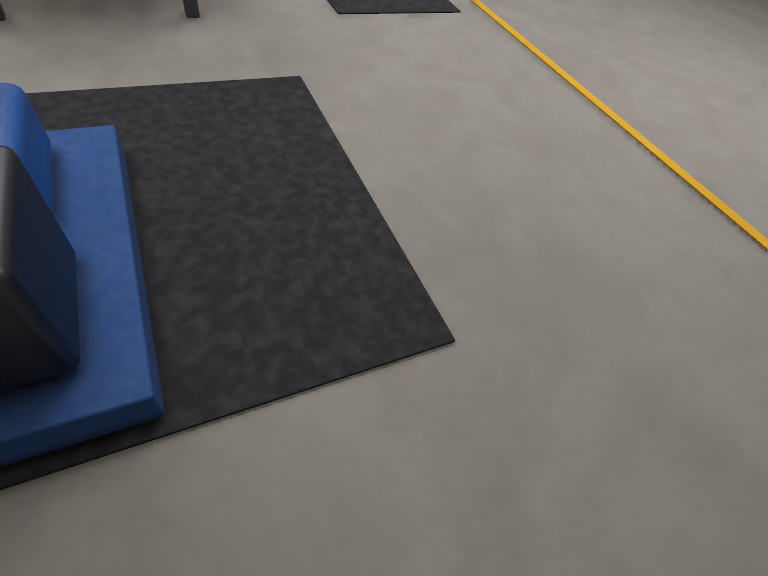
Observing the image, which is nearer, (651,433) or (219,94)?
(651,433)

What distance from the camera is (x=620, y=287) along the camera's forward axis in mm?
1612

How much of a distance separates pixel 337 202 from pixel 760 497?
1561mm

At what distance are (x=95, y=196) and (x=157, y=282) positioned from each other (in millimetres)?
334

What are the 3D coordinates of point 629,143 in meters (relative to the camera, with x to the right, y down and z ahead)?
(1.269, -0.747, 2.269)

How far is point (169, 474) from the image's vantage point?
1015mm

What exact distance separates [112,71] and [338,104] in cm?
101.5

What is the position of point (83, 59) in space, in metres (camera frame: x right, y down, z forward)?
(-1.366, -1.039, 1.996)

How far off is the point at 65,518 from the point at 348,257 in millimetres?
985

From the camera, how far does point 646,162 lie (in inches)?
85.78

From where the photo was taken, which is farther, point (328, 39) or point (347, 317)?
point (328, 39)

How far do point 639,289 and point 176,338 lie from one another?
1.576 meters

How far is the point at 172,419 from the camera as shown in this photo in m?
1.079

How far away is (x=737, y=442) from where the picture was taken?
1.289 m

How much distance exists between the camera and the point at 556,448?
1.194m

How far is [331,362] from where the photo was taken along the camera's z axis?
4.063 ft

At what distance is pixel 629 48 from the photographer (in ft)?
10.125

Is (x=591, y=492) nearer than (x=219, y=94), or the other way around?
(x=591, y=492)

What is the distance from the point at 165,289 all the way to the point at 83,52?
150.8 centimetres

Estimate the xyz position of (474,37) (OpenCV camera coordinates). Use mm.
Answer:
(577, -1598, 2802)

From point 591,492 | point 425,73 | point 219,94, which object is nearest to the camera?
point 591,492

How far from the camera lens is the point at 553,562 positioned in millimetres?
1022

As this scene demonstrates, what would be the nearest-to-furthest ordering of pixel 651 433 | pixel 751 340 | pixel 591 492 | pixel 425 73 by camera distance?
pixel 591 492 → pixel 651 433 → pixel 751 340 → pixel 425 73
